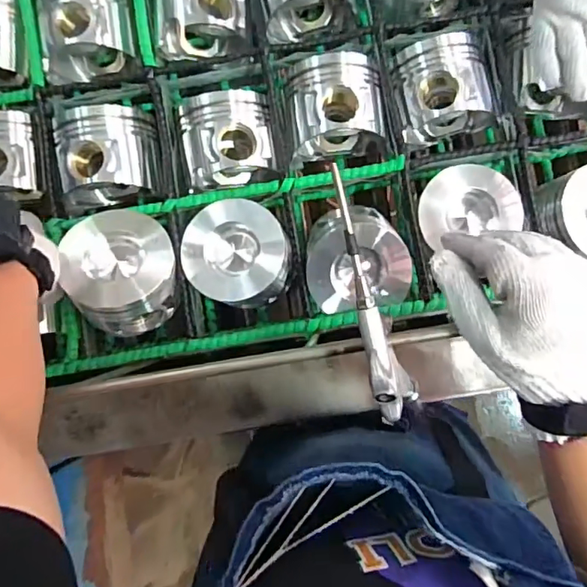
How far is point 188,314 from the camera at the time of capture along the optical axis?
0.564m

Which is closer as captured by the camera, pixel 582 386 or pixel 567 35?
pixel 582 386

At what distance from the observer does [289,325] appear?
0.541 metres

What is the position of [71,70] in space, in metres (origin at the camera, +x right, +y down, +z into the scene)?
(-0.265, -0.268, 0.604)

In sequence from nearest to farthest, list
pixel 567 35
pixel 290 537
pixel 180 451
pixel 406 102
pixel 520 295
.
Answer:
pixel 290 537
pixel 520 295
pixel 567 35
pixel 406 102
pixel 180 451

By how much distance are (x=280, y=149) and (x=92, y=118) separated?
0.214 meters

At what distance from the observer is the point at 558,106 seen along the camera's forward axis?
1.901 ft

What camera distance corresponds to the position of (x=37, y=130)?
57.4 cm

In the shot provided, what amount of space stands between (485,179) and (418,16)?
0.735 feet

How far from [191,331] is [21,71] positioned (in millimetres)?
370

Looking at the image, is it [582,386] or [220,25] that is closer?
[582,386]

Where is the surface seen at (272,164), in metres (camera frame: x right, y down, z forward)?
(-0.024, -0.144, 0.554)

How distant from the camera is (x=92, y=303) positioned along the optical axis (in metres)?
0.541

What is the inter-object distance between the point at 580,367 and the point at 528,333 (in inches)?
2.16

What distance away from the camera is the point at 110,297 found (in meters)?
0.548

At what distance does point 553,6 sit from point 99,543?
3.972 ft

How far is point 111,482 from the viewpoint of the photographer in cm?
121.2

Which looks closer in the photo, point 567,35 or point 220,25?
point 567,35

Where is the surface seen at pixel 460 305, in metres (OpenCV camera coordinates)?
(0.116, 0.008, 0.343)

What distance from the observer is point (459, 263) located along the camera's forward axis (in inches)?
13.74

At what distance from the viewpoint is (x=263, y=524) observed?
26.7cm

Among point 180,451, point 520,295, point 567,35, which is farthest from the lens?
point 180,451

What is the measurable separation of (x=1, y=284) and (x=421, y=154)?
479 mm
